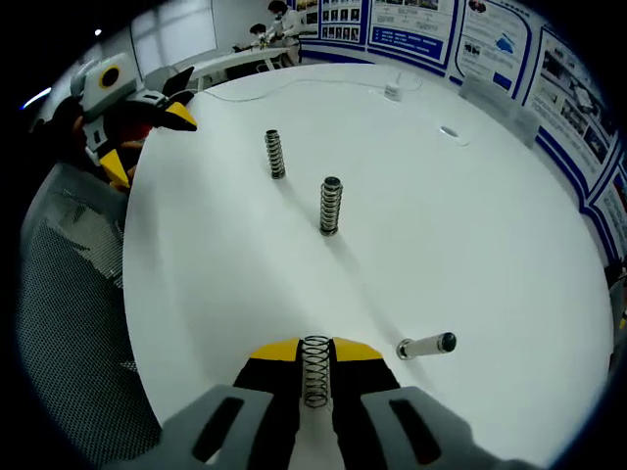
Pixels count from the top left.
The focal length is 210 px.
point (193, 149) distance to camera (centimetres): 27.4
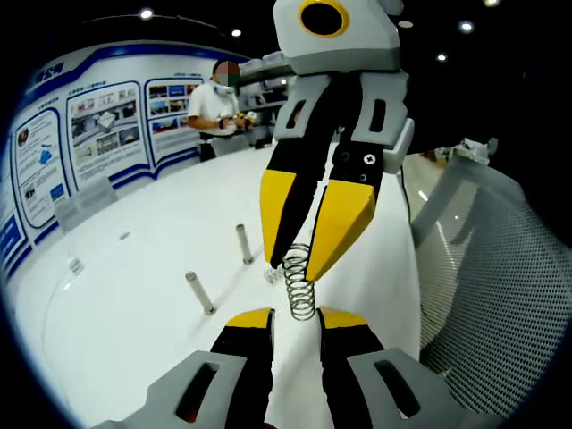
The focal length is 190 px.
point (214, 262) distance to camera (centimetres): 26.5
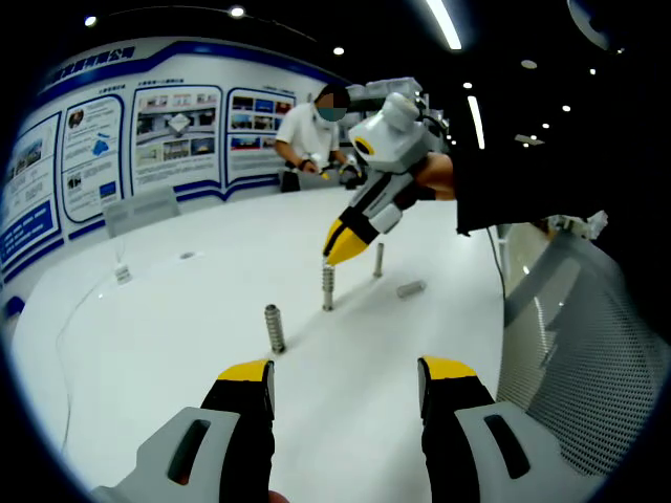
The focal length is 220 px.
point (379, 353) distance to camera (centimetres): 22.4
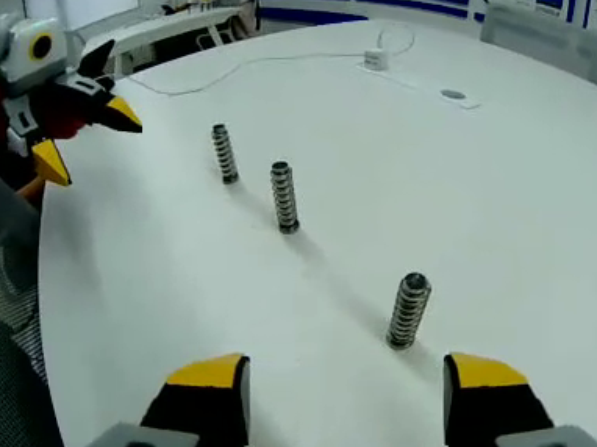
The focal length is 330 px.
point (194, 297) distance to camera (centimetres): 22.0
